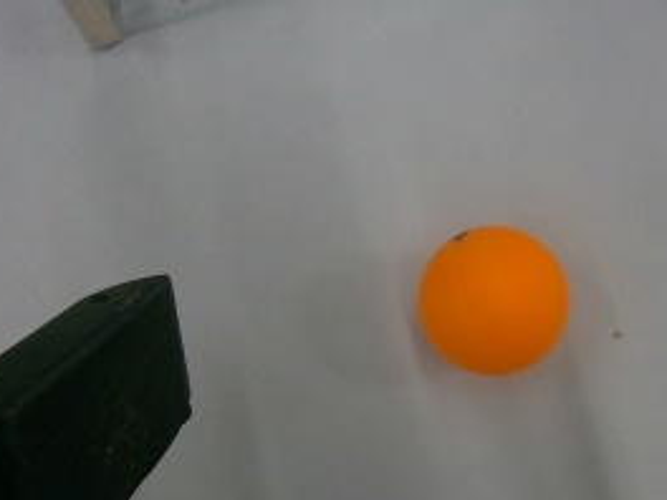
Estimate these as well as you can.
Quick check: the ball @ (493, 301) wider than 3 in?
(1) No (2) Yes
(1)
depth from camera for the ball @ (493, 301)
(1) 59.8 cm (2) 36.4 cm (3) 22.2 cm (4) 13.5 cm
(4)
